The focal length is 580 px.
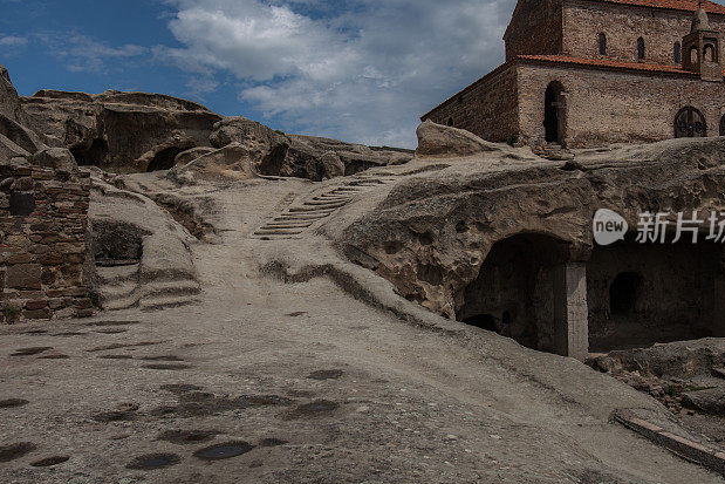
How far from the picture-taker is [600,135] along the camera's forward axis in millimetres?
24862

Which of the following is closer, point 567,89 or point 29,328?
point 29,328

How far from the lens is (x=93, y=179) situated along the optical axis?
14.0 meters

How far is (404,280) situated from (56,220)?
209 inches

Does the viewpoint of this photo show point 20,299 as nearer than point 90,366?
No

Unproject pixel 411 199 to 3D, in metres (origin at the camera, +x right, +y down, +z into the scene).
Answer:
(0.91, -0.78, 10.60)

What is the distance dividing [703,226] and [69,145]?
19.6m

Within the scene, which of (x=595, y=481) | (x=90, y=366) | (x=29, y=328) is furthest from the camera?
(x=29, y=328)

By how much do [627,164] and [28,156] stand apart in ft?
40.7

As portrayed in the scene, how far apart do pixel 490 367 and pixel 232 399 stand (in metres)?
2.99

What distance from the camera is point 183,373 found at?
4.43 meters

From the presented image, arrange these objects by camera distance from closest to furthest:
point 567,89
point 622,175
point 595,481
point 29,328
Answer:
point 595,481, point 29,328, point 622,175, point 567,89

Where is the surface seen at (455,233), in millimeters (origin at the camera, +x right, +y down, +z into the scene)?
(1668, -149, 10303)

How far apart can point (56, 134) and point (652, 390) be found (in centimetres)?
2003

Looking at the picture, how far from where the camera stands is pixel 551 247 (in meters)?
12.3

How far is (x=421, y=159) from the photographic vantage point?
55.4 feet

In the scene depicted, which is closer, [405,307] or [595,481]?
[595,481]

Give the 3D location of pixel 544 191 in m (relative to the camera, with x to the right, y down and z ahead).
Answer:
(3.54, -0.98, 11.08)

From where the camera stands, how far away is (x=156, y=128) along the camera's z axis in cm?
2218

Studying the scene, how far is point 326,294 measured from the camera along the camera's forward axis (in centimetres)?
835

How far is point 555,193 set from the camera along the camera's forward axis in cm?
1119

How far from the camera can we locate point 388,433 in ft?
10.5

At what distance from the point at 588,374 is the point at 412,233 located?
14.7ft
